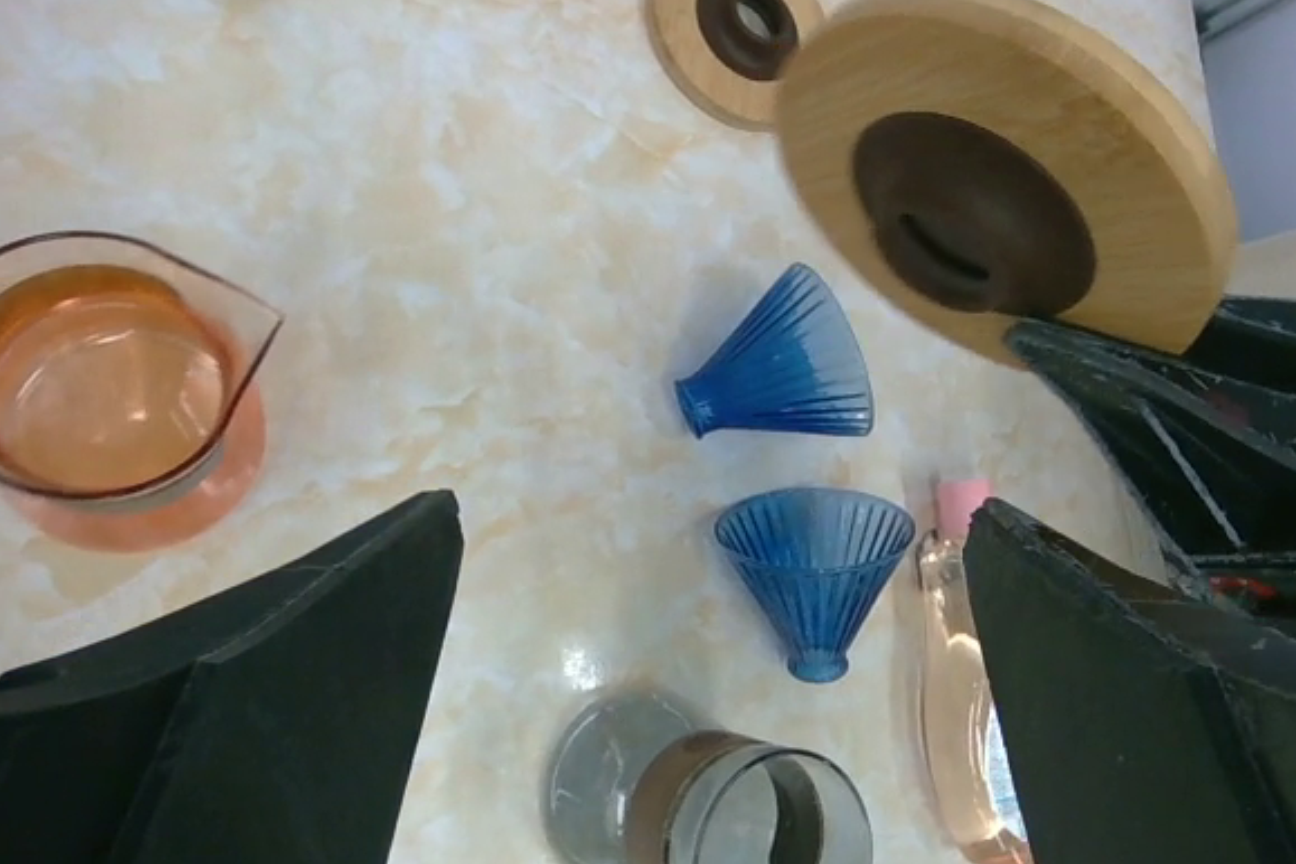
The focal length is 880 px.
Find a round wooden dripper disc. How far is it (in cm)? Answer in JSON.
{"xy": [985, 151], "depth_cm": 19.1}
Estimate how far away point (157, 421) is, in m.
0.338
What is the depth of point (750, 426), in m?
0.438
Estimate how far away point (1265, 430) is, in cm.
18.7
